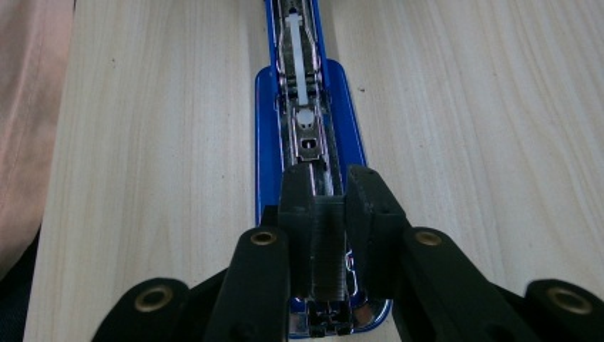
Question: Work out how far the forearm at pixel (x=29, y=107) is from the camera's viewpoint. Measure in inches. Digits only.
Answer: 6.9

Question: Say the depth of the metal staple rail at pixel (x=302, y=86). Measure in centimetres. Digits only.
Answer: 13.8

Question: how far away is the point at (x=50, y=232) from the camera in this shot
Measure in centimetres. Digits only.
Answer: 15.7

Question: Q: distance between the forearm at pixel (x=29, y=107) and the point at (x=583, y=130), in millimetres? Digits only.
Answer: 300

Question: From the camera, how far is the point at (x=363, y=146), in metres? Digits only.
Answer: 0.161

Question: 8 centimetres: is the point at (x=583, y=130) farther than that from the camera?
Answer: Yep.

